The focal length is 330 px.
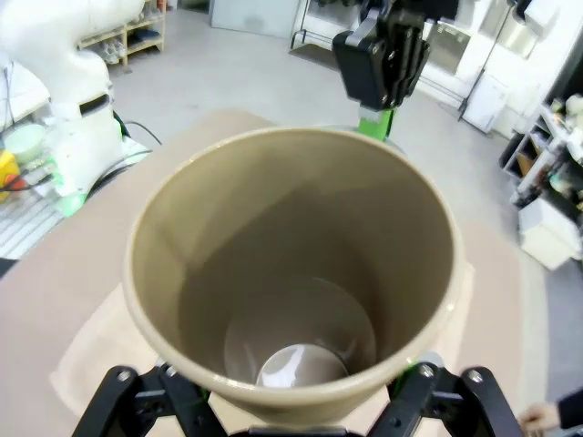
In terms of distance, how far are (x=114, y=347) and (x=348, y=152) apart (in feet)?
0.857

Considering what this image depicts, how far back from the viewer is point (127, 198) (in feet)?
1.269

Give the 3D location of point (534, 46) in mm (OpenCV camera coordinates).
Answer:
(2355, -1773, 2295)

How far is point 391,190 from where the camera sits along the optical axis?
0.352 ft

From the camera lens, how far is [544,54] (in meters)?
2.277

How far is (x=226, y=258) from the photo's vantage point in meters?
0.130

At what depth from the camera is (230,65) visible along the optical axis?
2.737 m

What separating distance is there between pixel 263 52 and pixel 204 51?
2.046 feet

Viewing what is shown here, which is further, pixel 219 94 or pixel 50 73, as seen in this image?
pixel 219 94

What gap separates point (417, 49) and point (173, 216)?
211 millimetres

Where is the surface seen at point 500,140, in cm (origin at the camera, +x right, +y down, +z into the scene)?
(223.6, -93.7, 304.6)

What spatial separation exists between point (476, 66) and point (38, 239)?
366.5 cm

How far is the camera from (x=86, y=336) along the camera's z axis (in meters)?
0.249

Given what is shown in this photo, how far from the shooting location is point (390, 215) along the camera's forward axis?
11.2 cm

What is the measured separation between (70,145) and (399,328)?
578 millimetres

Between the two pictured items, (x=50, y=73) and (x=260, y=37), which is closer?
(x=50, y=73)

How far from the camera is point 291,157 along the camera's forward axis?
11.6cm

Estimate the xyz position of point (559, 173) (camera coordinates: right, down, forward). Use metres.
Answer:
(1.899, -0.381, 1.817)

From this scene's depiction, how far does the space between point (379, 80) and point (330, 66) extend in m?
3.403

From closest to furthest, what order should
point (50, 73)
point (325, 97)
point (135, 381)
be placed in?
point (135, 381) < point (50, 73) < point (325, 97)

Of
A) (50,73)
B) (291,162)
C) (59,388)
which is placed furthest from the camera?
(50,73)

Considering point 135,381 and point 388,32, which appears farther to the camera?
point 388,32

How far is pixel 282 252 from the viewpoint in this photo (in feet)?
0.464
